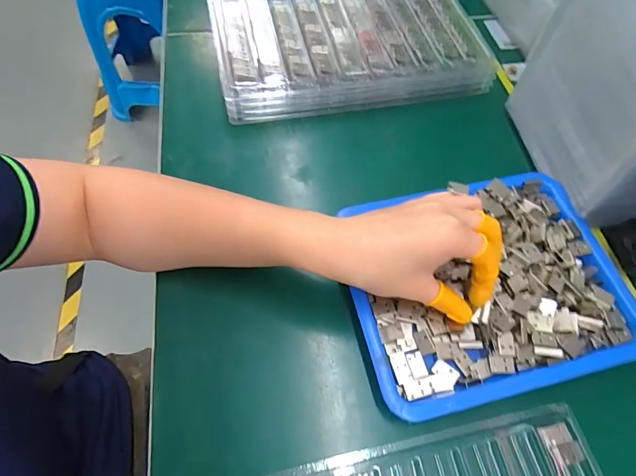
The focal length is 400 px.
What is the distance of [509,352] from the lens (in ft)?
0.937

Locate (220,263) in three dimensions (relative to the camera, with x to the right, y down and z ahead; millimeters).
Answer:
(-76, 21, 311)

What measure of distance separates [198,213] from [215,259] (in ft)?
0.124

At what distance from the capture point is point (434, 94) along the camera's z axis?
1.439 feet

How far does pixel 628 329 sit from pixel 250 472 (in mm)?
295

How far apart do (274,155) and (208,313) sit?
172mm

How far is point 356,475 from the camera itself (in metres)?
0.257

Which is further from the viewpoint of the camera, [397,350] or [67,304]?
[67,304]

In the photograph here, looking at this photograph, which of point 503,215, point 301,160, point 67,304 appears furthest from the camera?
point 67,304

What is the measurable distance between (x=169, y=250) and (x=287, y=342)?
118mm

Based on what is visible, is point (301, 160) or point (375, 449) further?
point (301, 160)

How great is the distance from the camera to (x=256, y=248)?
0.282m

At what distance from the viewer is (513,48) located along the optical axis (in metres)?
0.500

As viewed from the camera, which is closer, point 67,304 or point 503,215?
point 503,215

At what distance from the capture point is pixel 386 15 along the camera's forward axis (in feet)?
1.506

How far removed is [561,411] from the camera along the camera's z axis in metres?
0.281

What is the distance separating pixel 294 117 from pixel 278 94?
0.032 m

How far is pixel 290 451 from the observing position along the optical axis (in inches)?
10.47

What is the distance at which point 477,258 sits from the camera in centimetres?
26.6

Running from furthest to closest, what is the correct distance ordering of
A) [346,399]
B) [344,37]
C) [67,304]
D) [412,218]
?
[67,304] > [344,37] > [346,399] > [412,218]

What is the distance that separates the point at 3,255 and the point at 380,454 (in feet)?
0.900

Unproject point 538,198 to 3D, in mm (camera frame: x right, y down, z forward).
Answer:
(199, -36, 353)

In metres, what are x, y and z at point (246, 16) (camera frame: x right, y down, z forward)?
(-0.080, -0.248, 0.450)
